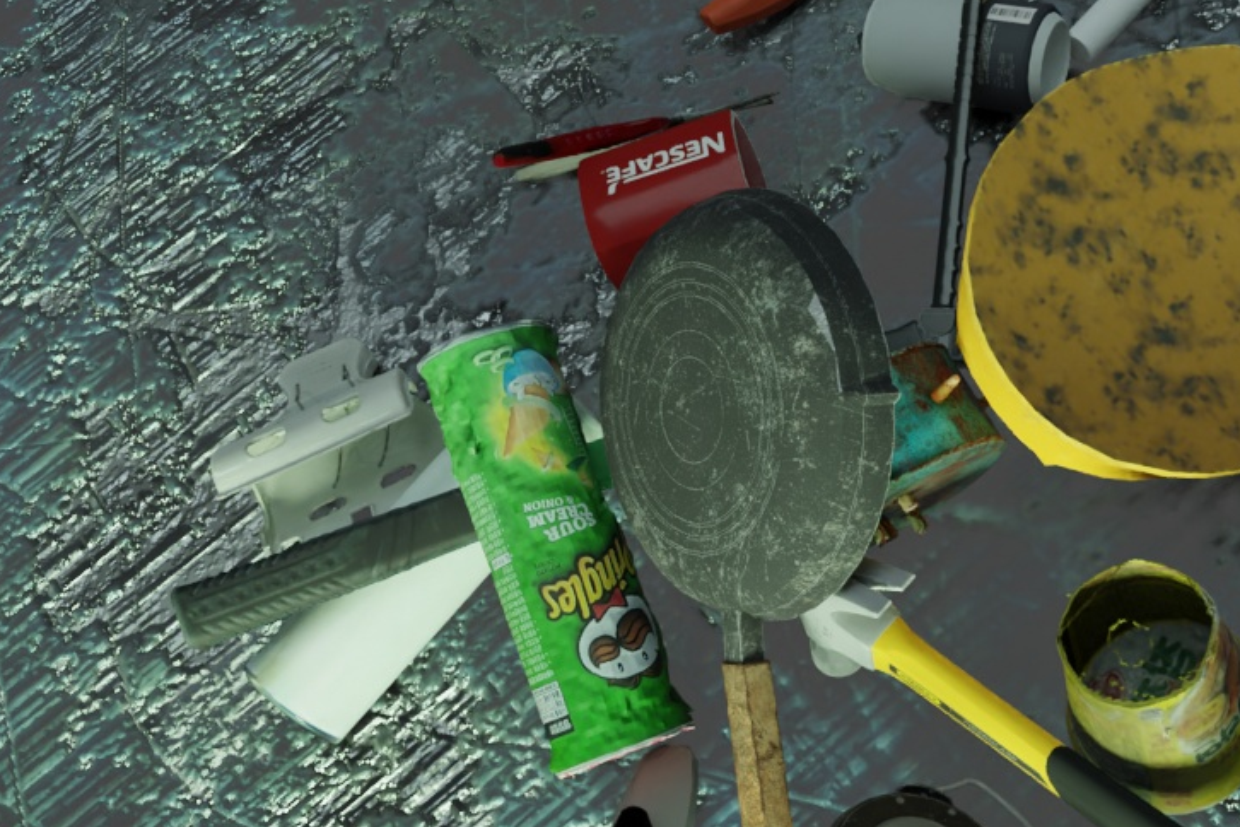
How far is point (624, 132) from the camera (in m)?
0.967
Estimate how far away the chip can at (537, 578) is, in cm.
78.4
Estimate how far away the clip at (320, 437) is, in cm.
92.9
